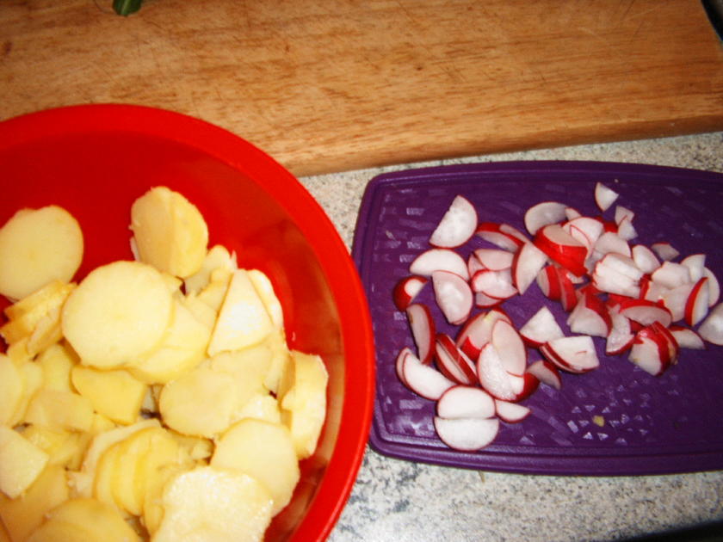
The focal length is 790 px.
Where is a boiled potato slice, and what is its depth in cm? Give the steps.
Position in the image: (117, 314)
Opposite edges: (75, 350), (162, 276)
Apparent span = sqrt((162 - 75)^2 + (350 - 276)^2) = 114 px
Real span ≈ 4.6 cm
Depth = focal length * real span / apparent span = 790 * 4.6 / 114 = 31.9 cm
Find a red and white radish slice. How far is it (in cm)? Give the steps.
Position in the image: (466, 432)
Opposite edges: (435, 429), (497, 433)
Apparent span = sqrt((497 - 435)^2 + (433 - 429)^2) = 62 px
Real span ≈ 3.0 cm
Depth = focal length * real span / apparent span = 790 * 3.0 / 62 = 38.2 cm
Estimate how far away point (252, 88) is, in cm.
44.4
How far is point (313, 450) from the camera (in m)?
0.328
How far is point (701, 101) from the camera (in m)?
0.459
